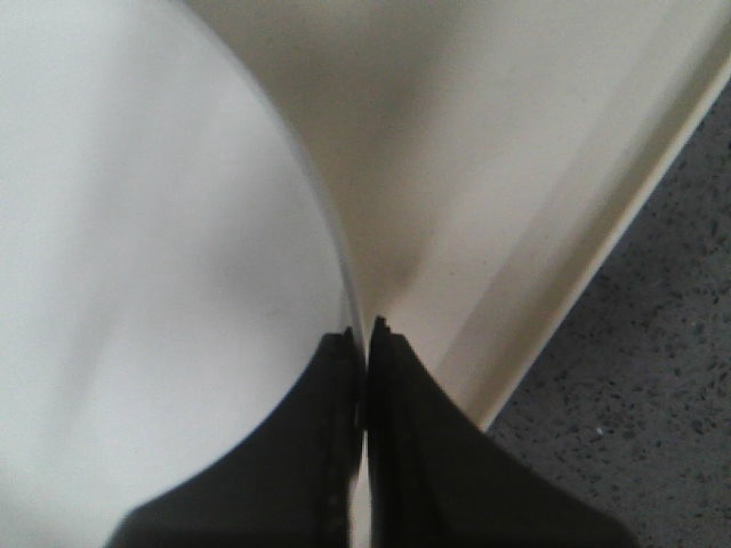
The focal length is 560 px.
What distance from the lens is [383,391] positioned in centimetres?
10.0

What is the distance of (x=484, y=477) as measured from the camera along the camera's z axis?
0.07m

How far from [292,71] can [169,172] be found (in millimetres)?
47

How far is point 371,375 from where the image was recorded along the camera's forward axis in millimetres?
116

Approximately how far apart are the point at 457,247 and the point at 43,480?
0.506 ft

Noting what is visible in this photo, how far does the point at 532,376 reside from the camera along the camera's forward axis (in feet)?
0.53

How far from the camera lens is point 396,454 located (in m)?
0.08

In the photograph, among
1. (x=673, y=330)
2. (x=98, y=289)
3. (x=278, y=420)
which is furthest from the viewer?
(x=98, y=289)

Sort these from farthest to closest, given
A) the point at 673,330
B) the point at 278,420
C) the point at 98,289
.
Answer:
the point at 98,289, the point at 673,330, the point at 278,420

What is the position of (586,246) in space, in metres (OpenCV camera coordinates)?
(0.060, -0.001, 0.153)

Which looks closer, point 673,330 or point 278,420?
point 278,420

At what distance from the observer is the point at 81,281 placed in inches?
6.91

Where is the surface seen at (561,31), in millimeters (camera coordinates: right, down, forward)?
(51, -57, 148)

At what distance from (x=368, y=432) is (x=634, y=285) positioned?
0.09 m

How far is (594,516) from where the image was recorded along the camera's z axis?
6.0 cm

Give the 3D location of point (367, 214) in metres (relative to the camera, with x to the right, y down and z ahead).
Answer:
(0.000, -0.010, 0.162)

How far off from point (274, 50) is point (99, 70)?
0.05 metres

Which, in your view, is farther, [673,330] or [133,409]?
[133,409]

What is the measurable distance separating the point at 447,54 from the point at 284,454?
0.385 feet

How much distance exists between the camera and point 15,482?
18.6 cm

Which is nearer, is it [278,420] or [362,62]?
[278,420]

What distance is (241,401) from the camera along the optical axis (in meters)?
0.17

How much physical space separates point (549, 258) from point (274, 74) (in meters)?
0.09
